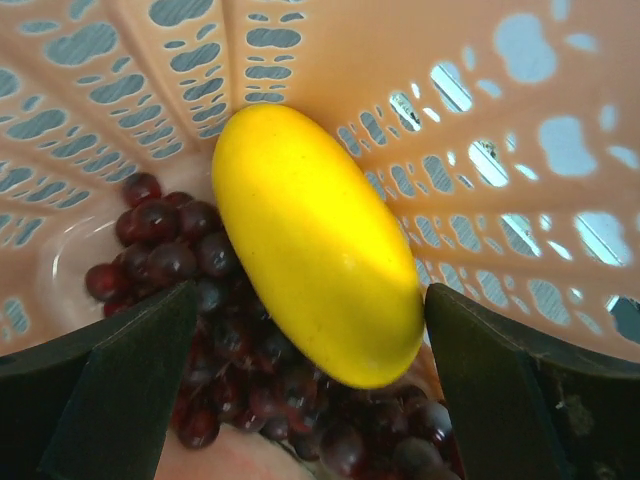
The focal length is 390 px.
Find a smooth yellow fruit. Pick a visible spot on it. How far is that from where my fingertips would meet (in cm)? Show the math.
Where the fingertips would meet: at (308, 291), depth: about 14.9 cm
Smooth yellow fruit: at (323, 250), depth: about 12.7 cm
Forward = object depth - fingertip depth = 12.7 - 14.9 = -2.2 cm
Right of the fingertips: about 0.5 cm
Down from the fingertips: about -1.6 cm
Distance = sqrt(forward^2 + right^2 + down^2) = sqrt((-2.2)^2 + 0.5^2 + (-1.6)^2) = 2.8 cm
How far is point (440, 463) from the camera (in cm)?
14.4
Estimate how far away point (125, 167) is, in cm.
15.7
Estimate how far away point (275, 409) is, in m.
0.160
